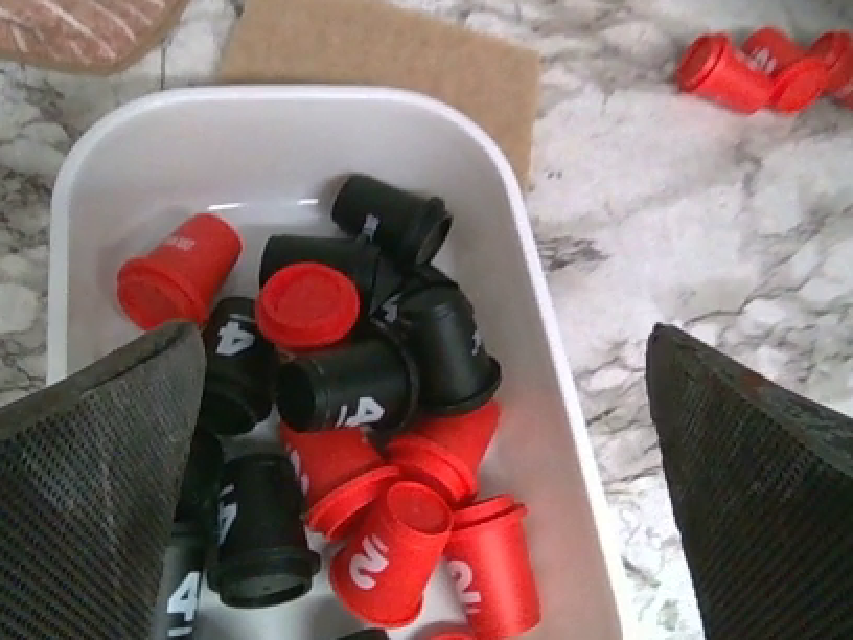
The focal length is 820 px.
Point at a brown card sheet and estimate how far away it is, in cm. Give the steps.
Pixel: (302, 30)
Edge pixels: (240, 19), (533, 119)
Apparent span = √((533 - 240)² + (119 - 19)²) = 310 px
Real span ≈ 14.9 cm
Distance = focal length · real span / apparent span = 820 · 14.9 / 310 = 39.4 cm
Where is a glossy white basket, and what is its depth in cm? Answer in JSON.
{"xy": [256, 153], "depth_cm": 32.4}
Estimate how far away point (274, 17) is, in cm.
39.2
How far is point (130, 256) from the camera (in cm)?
32.2
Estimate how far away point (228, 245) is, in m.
0.31
